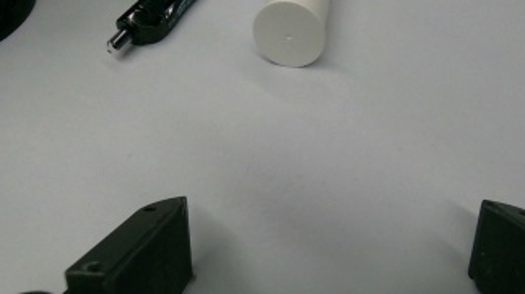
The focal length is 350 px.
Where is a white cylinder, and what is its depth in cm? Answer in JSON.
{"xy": [290, 26], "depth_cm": 12.3}
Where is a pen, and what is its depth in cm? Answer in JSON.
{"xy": [148, 20], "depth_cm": 14.1}
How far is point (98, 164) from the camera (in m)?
0.117
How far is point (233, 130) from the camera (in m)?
0.123
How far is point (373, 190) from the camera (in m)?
0.112
